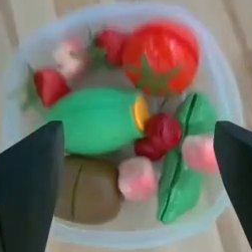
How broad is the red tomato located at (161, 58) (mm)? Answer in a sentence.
The estimated width of the red tomato located at (161, 58) is 54 millimetres.
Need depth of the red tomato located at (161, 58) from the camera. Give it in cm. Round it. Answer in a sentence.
The camera sees the red tomato located at (161, 58) at a depth of 21 centimetres.
